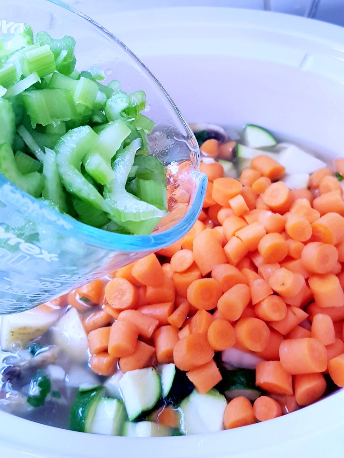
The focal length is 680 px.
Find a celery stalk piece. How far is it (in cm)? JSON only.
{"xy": [73, 165], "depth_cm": 23.9}
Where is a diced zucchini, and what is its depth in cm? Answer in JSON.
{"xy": [140, 390], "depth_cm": 32.0}
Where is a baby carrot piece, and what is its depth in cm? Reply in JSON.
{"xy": [303, 356], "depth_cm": 31.7}
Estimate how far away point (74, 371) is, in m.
0.338
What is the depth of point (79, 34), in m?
0.301
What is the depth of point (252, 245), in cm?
35.2
